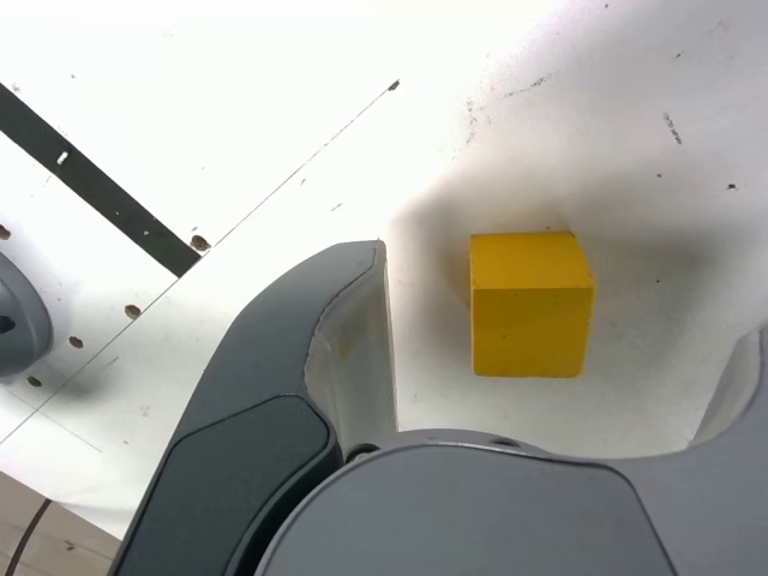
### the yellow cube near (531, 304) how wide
0.040 meters

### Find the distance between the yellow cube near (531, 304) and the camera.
0.157 meters

